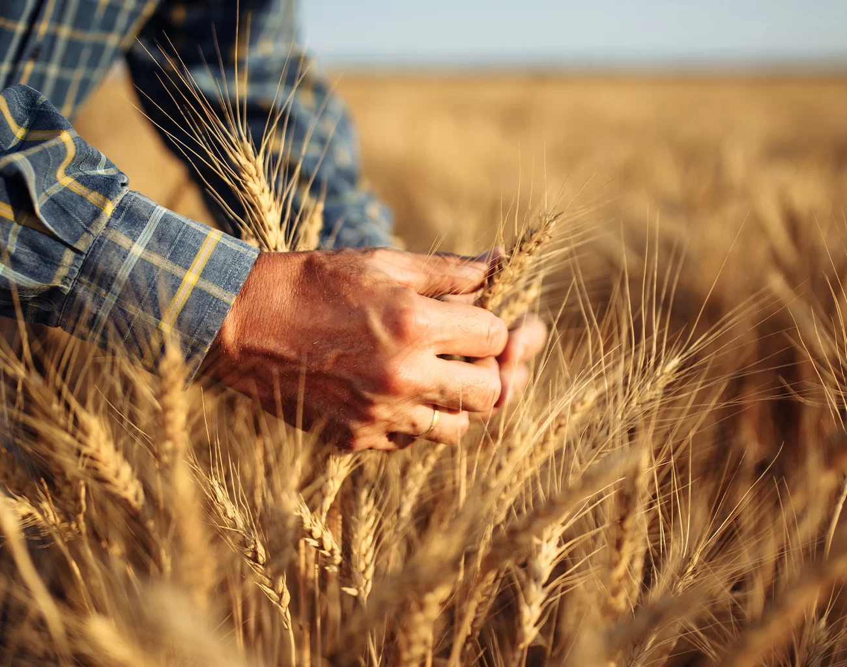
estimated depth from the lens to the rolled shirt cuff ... 0.30 m
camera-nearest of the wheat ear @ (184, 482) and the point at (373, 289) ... the wheat ear @ (184, 482)
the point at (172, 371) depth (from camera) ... 0.21 m
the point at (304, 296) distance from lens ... 0.31 m
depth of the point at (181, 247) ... 0.31 m
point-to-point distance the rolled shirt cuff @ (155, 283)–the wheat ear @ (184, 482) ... 0.13 m
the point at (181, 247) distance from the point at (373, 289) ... 0.09 m
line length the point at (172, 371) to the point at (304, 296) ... 0.11 m
